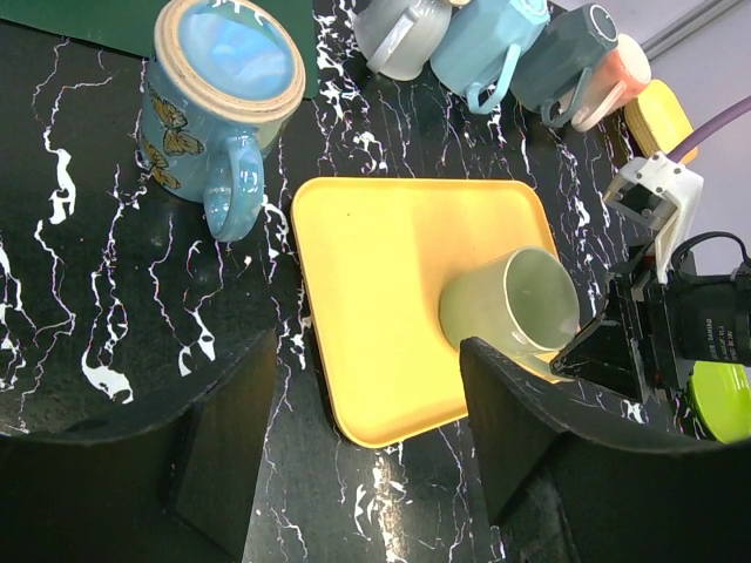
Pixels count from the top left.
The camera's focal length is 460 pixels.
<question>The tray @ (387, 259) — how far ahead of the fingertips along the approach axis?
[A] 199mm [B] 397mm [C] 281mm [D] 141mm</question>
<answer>[A]</answer>
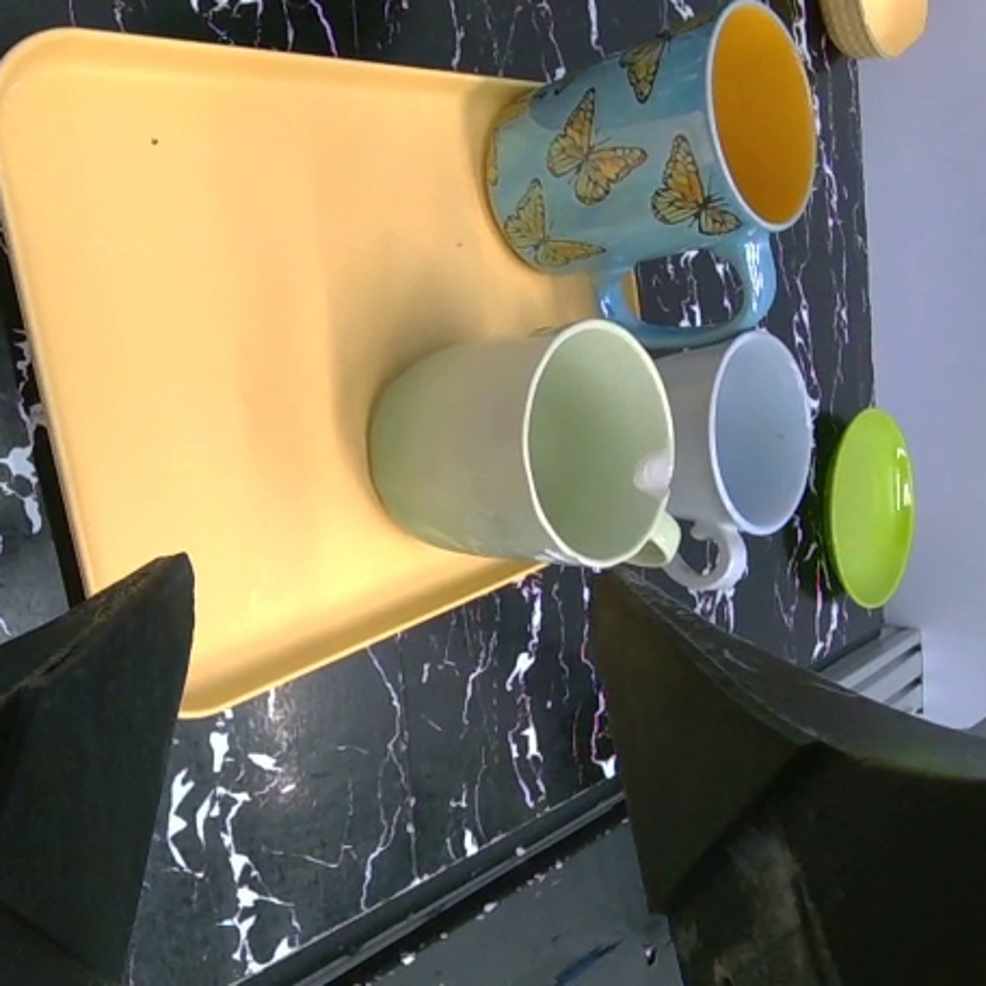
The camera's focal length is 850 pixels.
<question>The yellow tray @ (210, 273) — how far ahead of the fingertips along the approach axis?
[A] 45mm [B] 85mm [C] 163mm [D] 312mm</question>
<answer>[C]</answer>
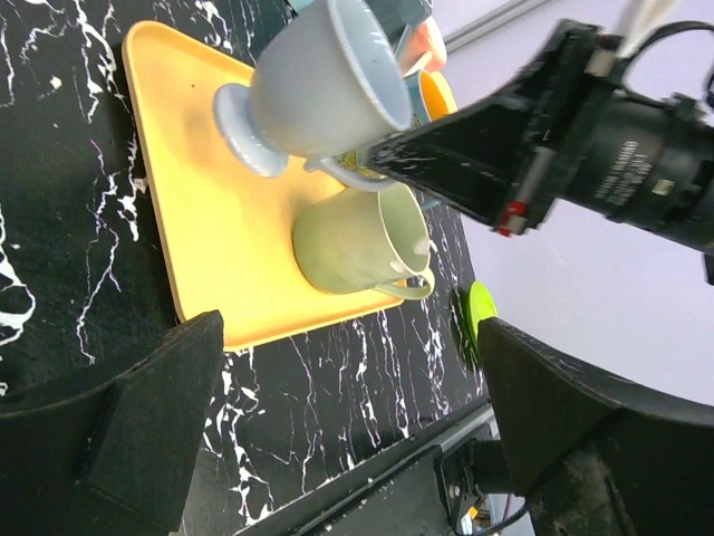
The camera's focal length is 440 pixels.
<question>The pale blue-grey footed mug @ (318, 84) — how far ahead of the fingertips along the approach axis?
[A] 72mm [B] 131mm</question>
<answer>[B]</answer>
